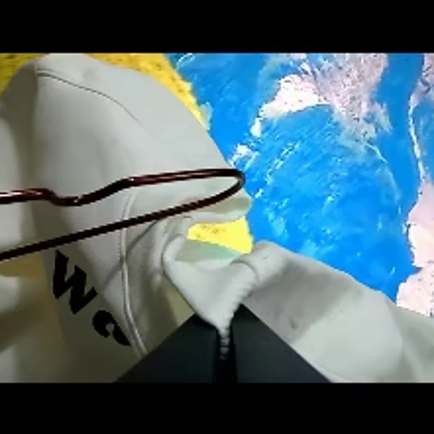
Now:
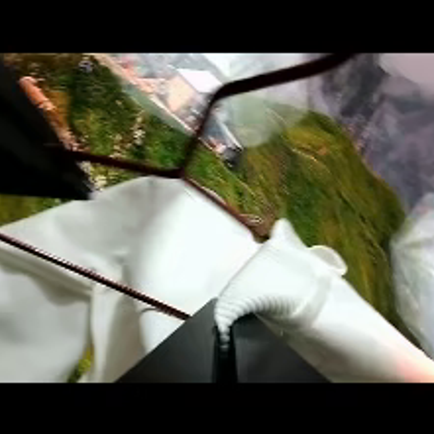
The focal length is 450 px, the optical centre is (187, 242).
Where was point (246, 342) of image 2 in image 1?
on the gripper
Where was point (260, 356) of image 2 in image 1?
on the gripper
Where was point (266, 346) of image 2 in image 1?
on the gripper
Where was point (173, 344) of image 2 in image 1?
on the gripper
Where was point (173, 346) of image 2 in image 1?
on the gripper
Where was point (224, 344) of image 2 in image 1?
on the gripper
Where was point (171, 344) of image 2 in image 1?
on the gripper
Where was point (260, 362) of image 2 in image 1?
on the gripper
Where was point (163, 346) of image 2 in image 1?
on the gripper
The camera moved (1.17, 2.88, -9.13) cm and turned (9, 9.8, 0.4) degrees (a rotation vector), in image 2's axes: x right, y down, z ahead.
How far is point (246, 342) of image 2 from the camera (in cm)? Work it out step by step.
Match in image 1: it moves with the camera, so can't triangulate
Depth by eye ≈ 12.5 cm
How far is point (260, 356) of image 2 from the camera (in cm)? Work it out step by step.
Match in image 1: it moves with the camera, so can't triangulate
Depth by eye ≈ 11.6 cm
